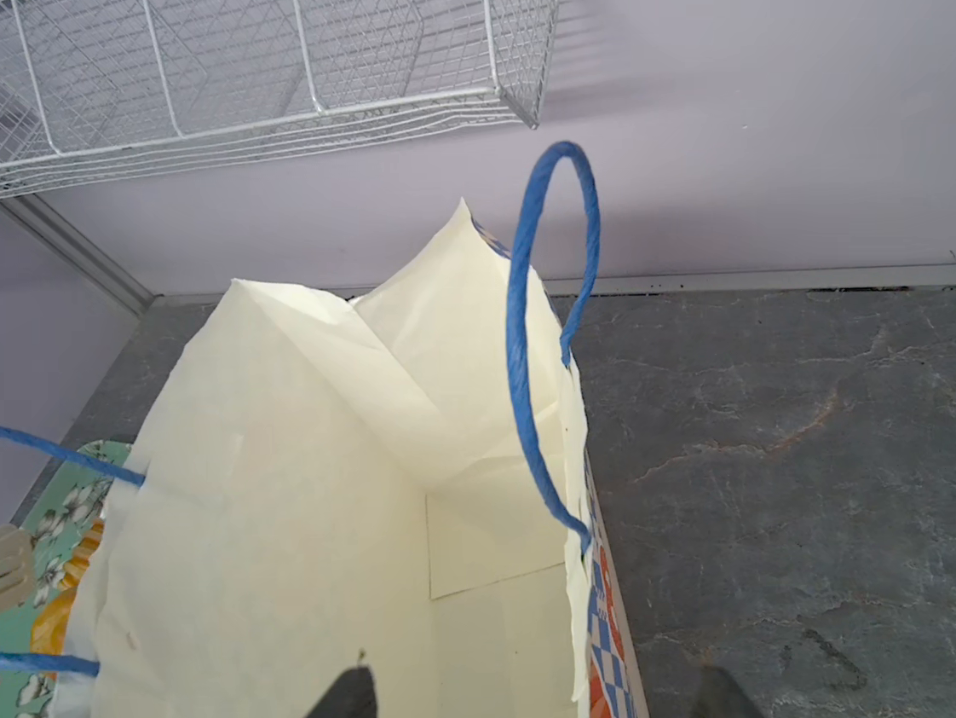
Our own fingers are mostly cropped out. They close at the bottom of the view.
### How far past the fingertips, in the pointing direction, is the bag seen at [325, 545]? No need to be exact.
21 cm

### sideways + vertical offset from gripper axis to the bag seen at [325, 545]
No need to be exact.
left by 13 cm, then down by 16 cm

